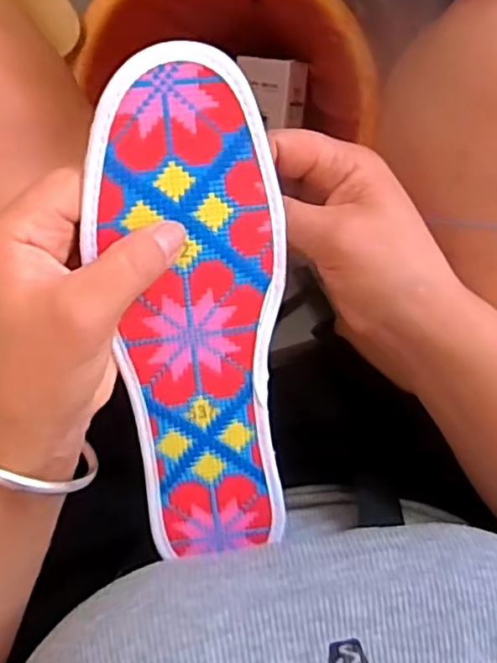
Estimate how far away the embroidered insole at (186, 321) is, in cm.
28.9
